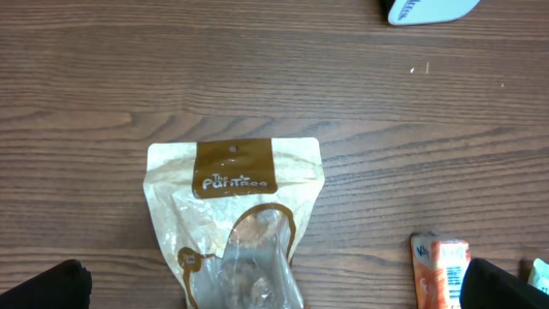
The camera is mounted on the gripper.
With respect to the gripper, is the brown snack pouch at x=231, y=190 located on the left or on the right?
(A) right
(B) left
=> B
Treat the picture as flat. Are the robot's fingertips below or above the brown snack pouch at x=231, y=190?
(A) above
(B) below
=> B
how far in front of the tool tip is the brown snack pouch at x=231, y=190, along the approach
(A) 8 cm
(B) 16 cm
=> B
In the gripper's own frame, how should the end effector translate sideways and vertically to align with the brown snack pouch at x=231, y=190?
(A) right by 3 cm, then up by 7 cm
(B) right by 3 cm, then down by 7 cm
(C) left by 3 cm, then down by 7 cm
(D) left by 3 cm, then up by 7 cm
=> C
